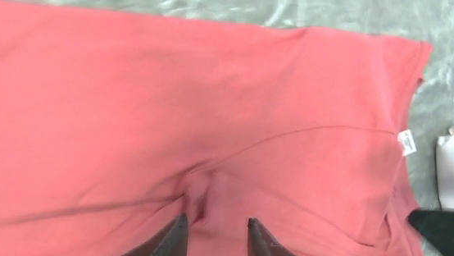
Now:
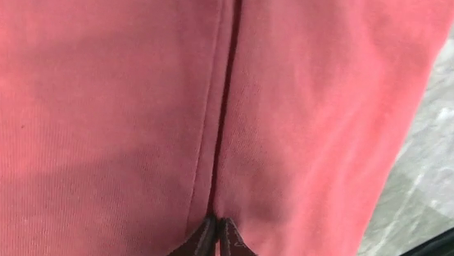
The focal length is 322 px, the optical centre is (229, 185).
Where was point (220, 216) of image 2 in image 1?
moved
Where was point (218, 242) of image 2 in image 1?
on the gripper
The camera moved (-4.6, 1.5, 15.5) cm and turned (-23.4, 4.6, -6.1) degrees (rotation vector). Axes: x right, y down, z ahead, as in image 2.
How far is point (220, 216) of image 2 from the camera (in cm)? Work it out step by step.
Match in image 1: it moved, so can't triangulate
Depth ≈ 14.2 cm
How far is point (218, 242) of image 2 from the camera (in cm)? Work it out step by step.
Match in image 1: it moves with the camera, so can't triangulate
Depth ≈ 11.0 cm
